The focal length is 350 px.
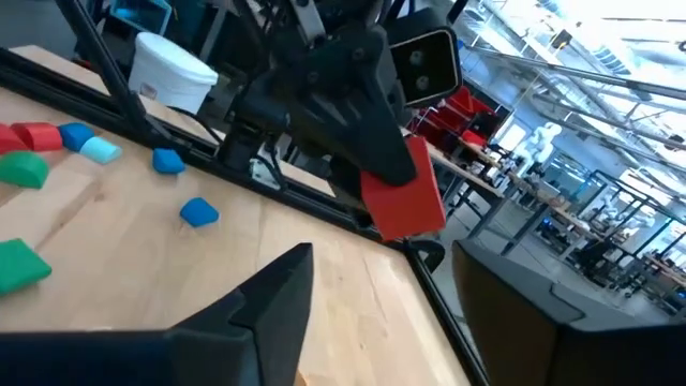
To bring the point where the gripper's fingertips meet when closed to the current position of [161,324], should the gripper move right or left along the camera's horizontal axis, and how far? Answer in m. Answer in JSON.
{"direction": "left", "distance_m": 0.165}

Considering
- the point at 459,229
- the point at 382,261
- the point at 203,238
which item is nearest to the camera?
the point at 203,238

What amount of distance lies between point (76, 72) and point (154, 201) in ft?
1.04

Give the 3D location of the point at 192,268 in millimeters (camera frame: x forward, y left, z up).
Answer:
(359, 159, -77)

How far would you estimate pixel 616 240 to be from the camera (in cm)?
432.0

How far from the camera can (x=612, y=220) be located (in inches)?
172.47

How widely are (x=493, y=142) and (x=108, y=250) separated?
455.8 cm

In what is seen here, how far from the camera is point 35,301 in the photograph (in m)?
0.25

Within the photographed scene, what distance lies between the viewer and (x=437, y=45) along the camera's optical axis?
0.689 ft

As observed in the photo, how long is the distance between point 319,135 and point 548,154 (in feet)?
12.47

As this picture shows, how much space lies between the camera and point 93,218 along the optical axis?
342mm

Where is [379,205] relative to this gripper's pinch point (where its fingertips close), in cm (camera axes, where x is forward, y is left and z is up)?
(3.8, -0.4, 1.4)

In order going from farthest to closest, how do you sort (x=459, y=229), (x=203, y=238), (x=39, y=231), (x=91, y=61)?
1. (x=459, y=229)
2. (x=91, y=61)
3. (x=203, y=238)
4. (x=39, y=231)

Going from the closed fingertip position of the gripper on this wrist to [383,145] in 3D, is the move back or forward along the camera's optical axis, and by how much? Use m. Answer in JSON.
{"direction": "forward", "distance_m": 0.038}

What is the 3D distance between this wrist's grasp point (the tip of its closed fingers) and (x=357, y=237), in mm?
527

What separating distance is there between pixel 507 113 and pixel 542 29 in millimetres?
1054

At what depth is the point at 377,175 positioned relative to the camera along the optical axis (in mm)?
144

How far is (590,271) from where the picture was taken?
4412 millimetres

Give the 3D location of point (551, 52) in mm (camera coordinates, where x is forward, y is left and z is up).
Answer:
(4291, -2569, 1775)

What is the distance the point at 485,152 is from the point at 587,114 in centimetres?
186.3

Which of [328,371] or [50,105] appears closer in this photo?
[328,371]

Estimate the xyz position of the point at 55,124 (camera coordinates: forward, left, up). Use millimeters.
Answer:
(427, 361, 86)

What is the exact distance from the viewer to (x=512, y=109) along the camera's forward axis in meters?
4.67

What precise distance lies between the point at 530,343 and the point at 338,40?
0.483ft

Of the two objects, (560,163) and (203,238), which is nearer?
(203,238)

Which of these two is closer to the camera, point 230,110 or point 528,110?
point 230,110

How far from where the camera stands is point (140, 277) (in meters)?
0.32
